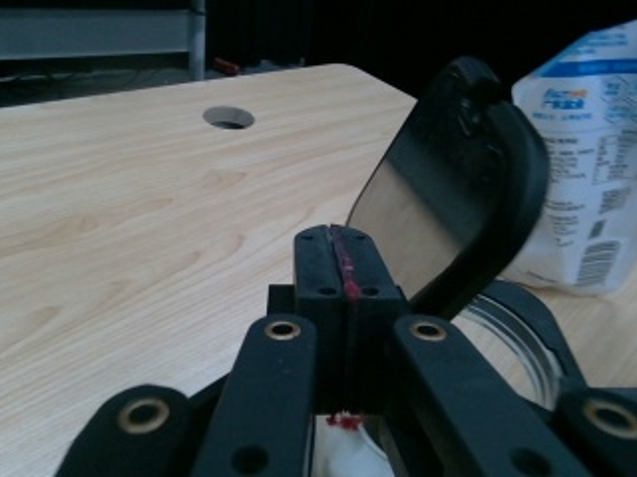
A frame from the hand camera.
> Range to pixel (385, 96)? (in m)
Around 0.533 m.
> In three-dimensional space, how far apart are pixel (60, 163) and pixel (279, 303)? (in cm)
28.8 cm
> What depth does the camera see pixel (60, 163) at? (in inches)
It's roughly 12.0 in from the lens.
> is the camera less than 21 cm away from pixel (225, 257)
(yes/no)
no
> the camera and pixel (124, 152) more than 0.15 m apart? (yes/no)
yes
